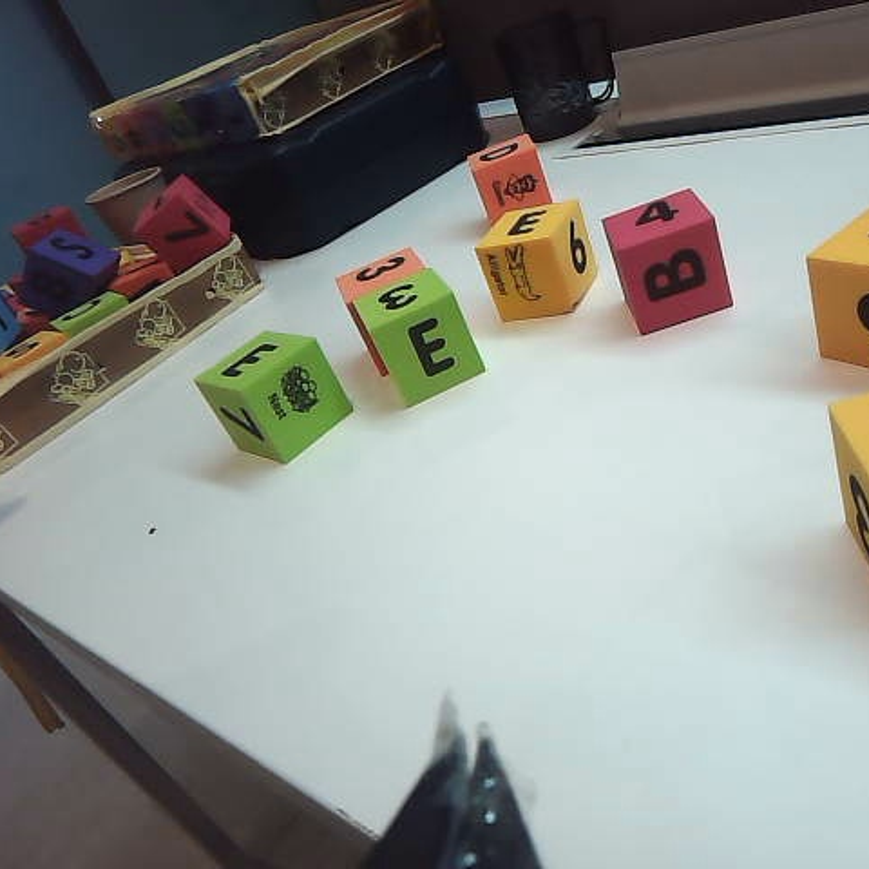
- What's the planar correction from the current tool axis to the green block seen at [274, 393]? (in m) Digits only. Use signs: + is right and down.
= -0.139, 0.127
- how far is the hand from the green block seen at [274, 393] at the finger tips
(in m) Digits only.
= 0.366
